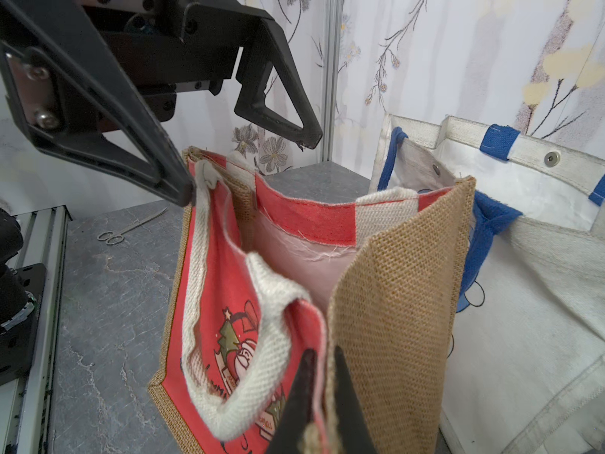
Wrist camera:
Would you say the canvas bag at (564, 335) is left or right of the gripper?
right
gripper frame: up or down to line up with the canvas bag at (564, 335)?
Down.
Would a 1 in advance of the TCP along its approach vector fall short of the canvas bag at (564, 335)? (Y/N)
Y.
